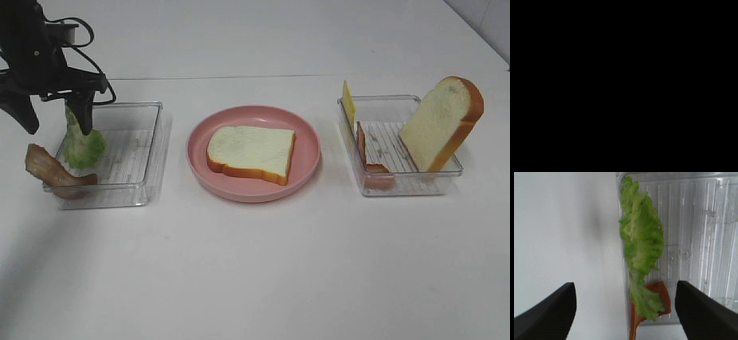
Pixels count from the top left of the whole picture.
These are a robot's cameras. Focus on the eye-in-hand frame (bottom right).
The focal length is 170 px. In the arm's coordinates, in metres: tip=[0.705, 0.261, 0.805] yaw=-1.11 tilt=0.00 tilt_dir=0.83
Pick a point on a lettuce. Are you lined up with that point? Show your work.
Lettuce: at (642, 242)
Going straight down, the gripper lands at: (624, 253)
Gap right in the picture ≈ 0.017 m
Gap up in the picture ≈ 0.017 m
Picture right, in the arm's axes = (cos(yaw), sin(yaw)) = (cos(-1.11), sin(-1.11)) = (0.445, -0.896)
Picture up, in the arm's axes = (-sin(yaw), cos(yaw)) = (0.896, 0.445)
Move = gap right × picture right + gap up × picture up = 0.017 × (0.445, -0.896) + 0.017 × (0.896, 0.445) = (0.023, -0.008) m
Goal = tip + move = (0.705, 0.261) + (0.023, -0.008) = (0.728, 0.253) m
Distance to move = √(0.023² + (-0.008)²) = 0.024 m
Lined up (within 0.02 m)? 0.024 ≥ 0.02, so no
